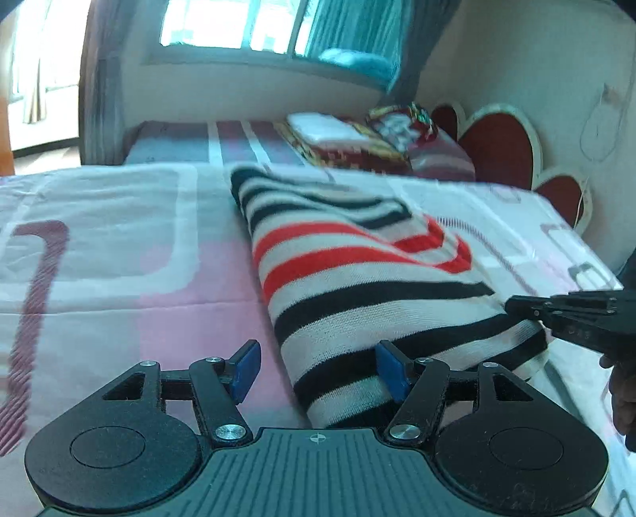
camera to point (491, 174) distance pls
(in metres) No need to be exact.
1.6

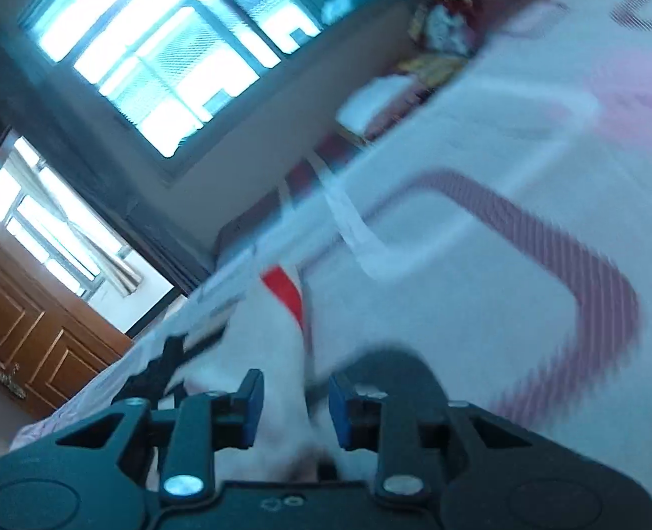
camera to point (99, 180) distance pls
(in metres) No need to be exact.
1.6

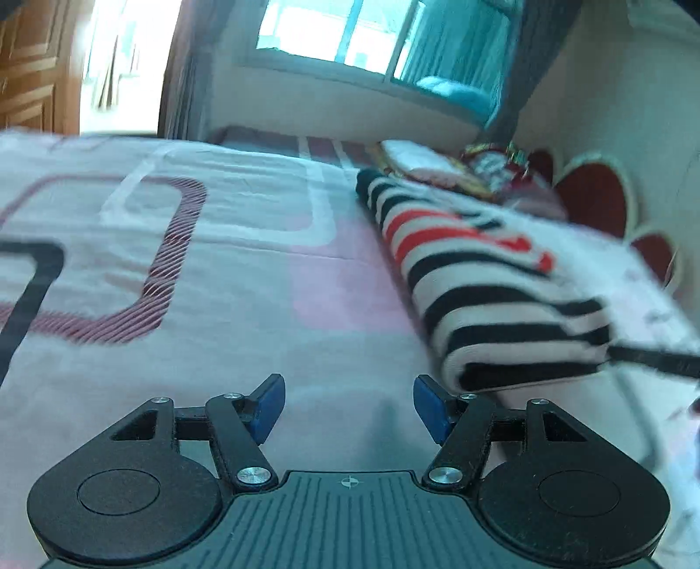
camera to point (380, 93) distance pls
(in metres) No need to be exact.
1.6

